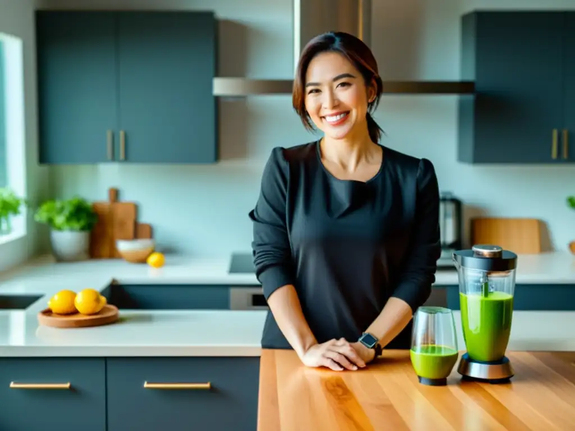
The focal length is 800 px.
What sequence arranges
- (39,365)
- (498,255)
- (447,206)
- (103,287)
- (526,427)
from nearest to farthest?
1. (526,427)
2. (498,255)
3. (39,365)
4. (103,287)
5. (447,206)

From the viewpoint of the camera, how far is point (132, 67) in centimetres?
402

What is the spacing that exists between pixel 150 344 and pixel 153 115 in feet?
6.39

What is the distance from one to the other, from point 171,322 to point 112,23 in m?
1.99

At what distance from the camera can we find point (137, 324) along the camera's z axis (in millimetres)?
2580

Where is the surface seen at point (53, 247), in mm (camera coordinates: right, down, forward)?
(-1239, 168, 4223)

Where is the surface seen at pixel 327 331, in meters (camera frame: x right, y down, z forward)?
(0.11, 0.31, 2.10)

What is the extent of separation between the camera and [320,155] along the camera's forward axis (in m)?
2.14

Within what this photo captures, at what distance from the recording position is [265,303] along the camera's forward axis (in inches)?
147

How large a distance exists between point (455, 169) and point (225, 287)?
1.54 m

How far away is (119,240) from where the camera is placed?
4.22 meters

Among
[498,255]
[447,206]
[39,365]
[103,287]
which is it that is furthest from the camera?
[447,206]

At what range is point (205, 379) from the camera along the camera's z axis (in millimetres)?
2357

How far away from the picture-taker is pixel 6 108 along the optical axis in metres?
3.98

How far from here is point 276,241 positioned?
208cm

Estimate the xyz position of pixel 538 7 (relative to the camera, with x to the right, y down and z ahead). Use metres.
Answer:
(1.38, -1.15, 4.41)

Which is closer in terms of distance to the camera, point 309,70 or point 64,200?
point 309,70

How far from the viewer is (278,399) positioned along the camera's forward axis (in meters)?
1.67

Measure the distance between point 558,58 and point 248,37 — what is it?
163 centimetres

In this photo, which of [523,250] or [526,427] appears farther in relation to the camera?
[523,250]

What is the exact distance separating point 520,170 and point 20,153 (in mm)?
2697

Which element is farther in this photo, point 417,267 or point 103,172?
point 103,172

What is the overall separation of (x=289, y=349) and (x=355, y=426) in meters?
0.60
